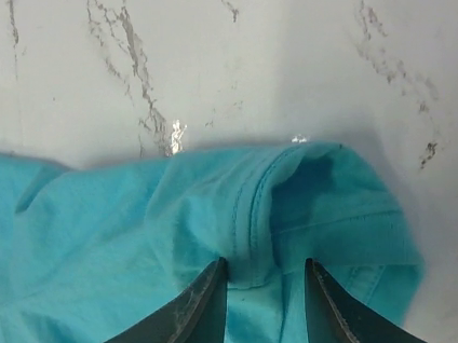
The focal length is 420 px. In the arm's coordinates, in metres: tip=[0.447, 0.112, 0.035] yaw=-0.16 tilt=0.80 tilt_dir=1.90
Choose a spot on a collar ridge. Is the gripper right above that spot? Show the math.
Collar ridge: at (252, 247)
Where the gripper would land: (269, 270)
Error right in the picture: about -0.006 m
Error up in the picture: about 0.009 m
Picture right, in the arm's axes = (cos(yaw), sin(yaw)) = (cos(-0.16), sin(-0.16)) = (0.987, -0.159)
Picture up, in the arm's axes = (-sin(yaw), cos(yaw)) = (0.159, 0.987)
Move = error right * picture right + error up * picture up = -0.006 * (0.987, -0.159) + 0.009 * (0.159, 0.987) = (-0.004, 0.010) m
Target = tip + move = (0.447, 0.112) + (-0.004, 0.010) = (0.443, 0.122) m
Length of the move = sqrt((-0.004)^2 + 0.010^2) = 0.011 m
Lined up (within 0.02 m)? 0.011 < 0.02, so yes
